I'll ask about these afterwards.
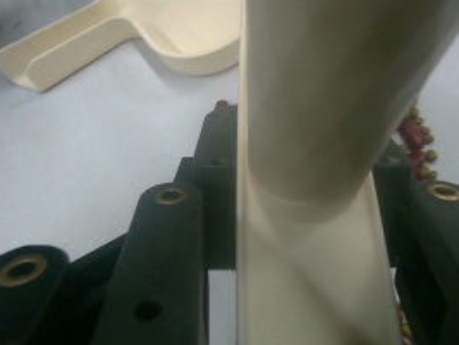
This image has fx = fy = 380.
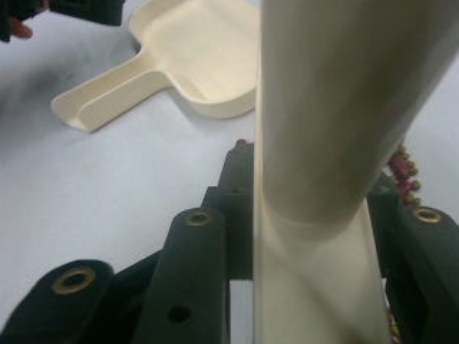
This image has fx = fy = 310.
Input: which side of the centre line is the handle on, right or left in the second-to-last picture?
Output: left
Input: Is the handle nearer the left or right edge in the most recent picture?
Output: left
